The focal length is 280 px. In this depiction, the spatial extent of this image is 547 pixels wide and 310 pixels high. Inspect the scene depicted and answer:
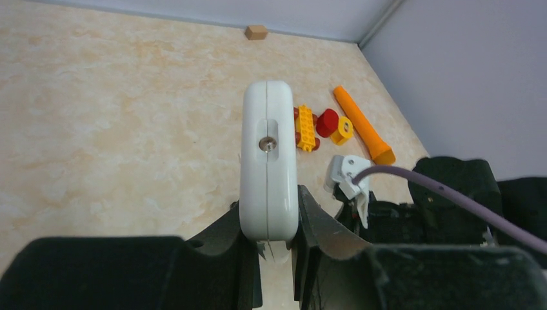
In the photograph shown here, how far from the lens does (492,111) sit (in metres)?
0.708

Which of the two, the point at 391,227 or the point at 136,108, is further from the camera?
the point at 136,108

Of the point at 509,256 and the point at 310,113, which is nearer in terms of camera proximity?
the point at 509,256

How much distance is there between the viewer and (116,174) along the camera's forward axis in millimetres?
387

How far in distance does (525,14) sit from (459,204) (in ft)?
2.247

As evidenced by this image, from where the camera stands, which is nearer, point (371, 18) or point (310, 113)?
point (310, 113)

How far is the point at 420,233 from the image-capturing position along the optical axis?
1.015ft

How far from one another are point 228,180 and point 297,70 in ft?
1.237

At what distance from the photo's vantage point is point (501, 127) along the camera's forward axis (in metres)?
0.698

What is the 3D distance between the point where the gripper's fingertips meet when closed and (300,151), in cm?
42.3

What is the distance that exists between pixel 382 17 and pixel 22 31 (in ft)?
2.984

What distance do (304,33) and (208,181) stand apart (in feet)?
1.992

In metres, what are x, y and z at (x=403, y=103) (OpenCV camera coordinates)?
(0.406, -0.168, 0.899)

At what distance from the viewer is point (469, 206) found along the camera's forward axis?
0.226m

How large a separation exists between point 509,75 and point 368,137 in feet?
1.256

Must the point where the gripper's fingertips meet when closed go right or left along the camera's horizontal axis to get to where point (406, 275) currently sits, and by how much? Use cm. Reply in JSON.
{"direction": "right", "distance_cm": 1.7}

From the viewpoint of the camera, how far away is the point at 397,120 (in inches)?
31.78

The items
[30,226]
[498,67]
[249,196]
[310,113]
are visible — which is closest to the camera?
[249,196]

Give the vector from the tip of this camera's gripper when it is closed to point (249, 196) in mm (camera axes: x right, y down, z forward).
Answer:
(-8, -8, -70)

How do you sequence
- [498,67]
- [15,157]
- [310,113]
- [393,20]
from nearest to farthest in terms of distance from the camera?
[15,157]
[310,113]
[498,67]
[393,20]

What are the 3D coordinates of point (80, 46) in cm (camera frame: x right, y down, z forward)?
(-33.1, -18.2, 46.1)

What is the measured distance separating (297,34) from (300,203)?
801 mm

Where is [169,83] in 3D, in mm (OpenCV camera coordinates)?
(-198, -130, 506)

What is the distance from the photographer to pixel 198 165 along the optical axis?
1.481 feet

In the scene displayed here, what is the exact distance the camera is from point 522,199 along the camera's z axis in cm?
26.7

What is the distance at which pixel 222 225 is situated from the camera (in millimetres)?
94

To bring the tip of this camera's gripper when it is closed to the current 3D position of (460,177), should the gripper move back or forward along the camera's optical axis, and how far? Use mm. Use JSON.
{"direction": "forward", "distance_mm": 99}
